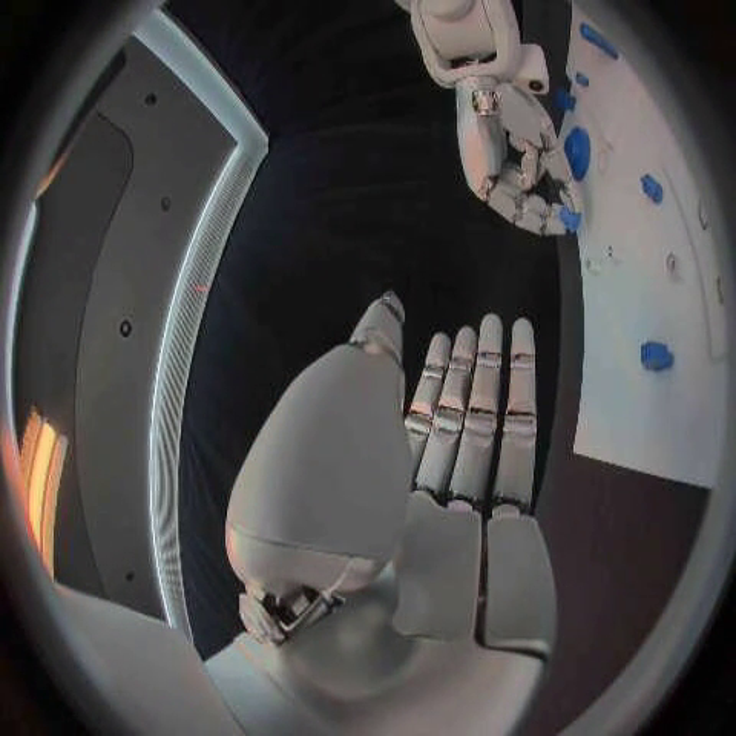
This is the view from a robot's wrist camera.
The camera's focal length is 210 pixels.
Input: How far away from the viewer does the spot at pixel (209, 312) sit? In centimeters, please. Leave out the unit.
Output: 88.1
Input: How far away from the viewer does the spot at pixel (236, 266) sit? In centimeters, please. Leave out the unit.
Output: 85.1
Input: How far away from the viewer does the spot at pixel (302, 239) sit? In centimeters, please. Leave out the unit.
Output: 72.4
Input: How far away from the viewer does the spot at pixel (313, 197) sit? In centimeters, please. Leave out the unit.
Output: 75.7
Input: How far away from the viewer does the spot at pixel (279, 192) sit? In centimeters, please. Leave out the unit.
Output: 85.1
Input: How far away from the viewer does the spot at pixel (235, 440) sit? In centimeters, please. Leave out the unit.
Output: 67.5
